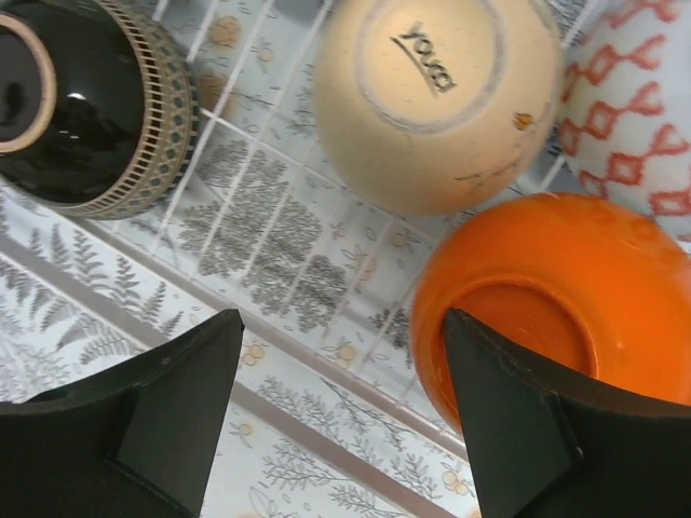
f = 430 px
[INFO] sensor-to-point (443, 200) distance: 6.6 inches
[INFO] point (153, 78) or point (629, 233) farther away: point (153, 78)
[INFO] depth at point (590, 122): 6.5 inches
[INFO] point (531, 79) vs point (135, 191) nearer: point (531, 79)
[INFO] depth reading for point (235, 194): 10.6 inches
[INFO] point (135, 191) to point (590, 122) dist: 8.0 inches
